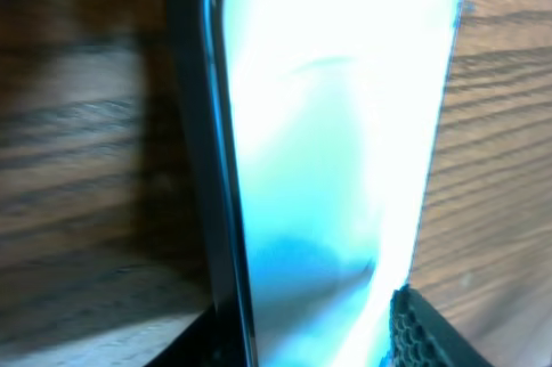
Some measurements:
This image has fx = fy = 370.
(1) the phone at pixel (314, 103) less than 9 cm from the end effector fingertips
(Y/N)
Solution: Y
